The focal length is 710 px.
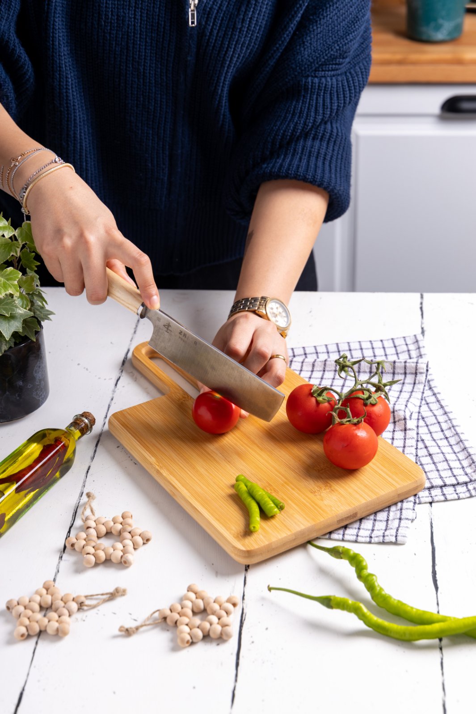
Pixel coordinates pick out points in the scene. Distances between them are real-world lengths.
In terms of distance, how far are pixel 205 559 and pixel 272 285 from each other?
0.53 meters

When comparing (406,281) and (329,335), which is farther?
(406,281)

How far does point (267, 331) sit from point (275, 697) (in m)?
0.57

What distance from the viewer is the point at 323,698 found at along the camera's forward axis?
28.2 inches

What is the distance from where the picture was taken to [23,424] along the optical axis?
1093mm

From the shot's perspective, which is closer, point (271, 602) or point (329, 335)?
point (271, 602)

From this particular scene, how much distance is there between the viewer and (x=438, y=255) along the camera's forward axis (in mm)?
2328

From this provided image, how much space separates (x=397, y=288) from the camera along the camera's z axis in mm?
2414

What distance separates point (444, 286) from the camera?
2375 millimetres

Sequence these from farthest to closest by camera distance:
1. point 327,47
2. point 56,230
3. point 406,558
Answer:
point 327,47 → point 56,230 → point 406,558

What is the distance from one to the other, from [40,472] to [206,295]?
597 millimetres

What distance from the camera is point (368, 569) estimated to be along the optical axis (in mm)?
847

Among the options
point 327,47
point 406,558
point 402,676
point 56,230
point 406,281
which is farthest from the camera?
point 406,281

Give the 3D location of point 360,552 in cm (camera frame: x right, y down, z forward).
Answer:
(15, 24, 88)

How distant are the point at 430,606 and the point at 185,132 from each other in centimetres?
98

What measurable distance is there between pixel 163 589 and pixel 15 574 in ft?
0.60

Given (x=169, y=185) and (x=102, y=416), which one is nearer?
(x=102, y=416)

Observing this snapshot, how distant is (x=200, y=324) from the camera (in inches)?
52.7

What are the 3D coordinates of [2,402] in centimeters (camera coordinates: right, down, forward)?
(-35, 7, 106)

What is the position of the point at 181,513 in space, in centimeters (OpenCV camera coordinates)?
(-8, 21, 94)

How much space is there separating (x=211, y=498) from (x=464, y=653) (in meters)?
0.35

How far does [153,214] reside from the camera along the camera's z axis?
58.5 inches

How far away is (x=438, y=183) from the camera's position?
2.22 metres
